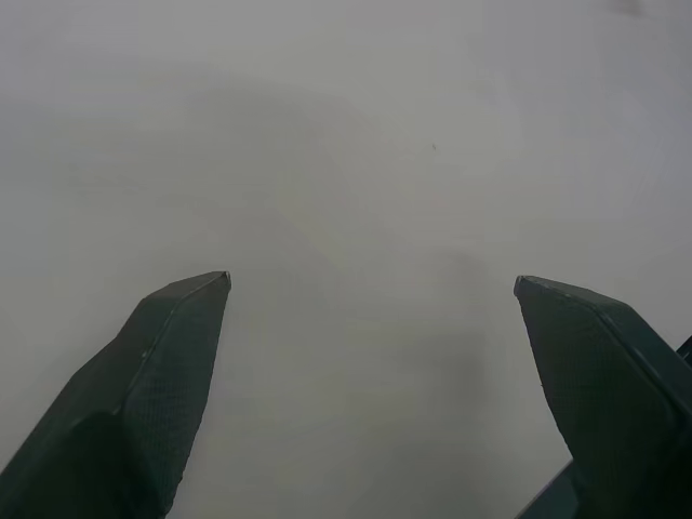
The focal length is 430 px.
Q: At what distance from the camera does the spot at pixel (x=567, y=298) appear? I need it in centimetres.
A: 7.8 cm
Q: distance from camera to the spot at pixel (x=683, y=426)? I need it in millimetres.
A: 53 mm
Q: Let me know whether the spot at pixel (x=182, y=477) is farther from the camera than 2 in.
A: yes
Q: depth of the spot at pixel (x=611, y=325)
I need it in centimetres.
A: 6.6 cm
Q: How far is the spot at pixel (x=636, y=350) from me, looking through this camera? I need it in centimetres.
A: 6.2 cm
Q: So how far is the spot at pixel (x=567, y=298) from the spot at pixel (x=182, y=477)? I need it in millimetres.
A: 75 mm
